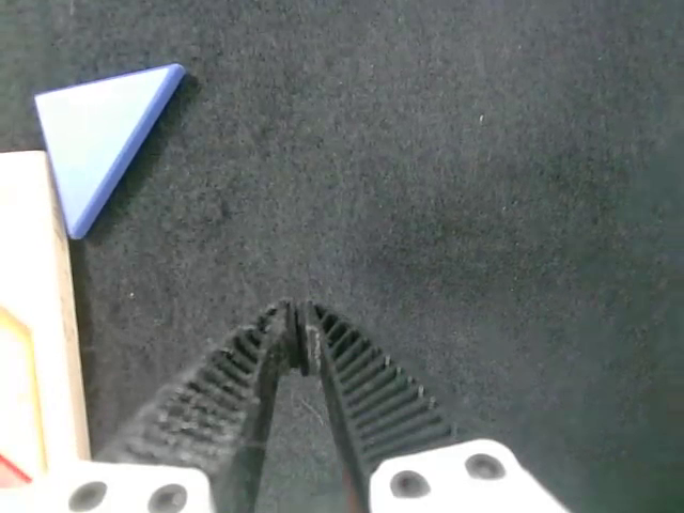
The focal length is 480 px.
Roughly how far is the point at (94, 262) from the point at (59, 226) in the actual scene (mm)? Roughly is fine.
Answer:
16 millimeters
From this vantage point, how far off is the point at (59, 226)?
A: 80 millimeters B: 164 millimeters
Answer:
B
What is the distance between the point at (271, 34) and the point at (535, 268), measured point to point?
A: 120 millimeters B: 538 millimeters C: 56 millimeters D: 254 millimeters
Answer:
A
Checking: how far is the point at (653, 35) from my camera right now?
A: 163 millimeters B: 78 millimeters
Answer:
A
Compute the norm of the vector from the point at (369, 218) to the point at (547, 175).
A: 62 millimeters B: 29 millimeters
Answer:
A
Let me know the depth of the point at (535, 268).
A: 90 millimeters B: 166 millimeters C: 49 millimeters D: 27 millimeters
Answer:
B
